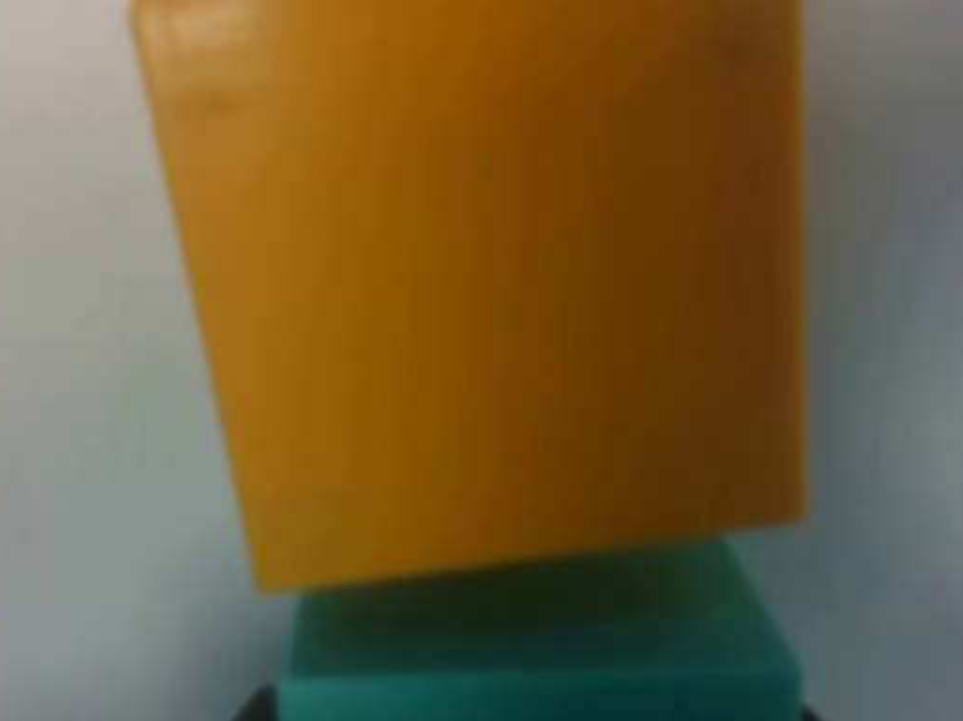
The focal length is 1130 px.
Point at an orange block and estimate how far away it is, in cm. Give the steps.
Position in the image: (493, 231)
Edges: (196, 294), (800, 287)
Span in pixels = sqrt((800 - 196)**2 + (294 - 287)**2) = 604 px
Actual span ~ 4.0 cm
Distance from the camera = focal length * actual span / span in pixels = 1130 * 4.0 / 604 = 7.5 cm
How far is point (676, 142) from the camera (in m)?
0.07
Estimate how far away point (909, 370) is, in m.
0.12
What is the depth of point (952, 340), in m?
0.12
